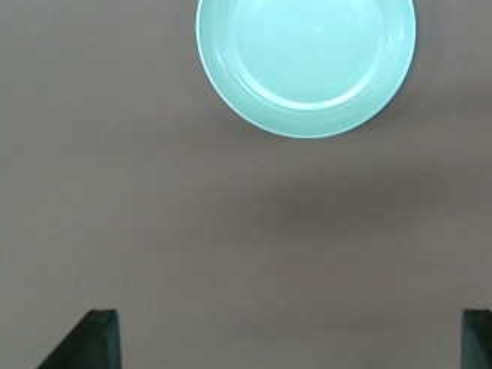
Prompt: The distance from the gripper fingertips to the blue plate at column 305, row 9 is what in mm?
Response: roughly 400 mm

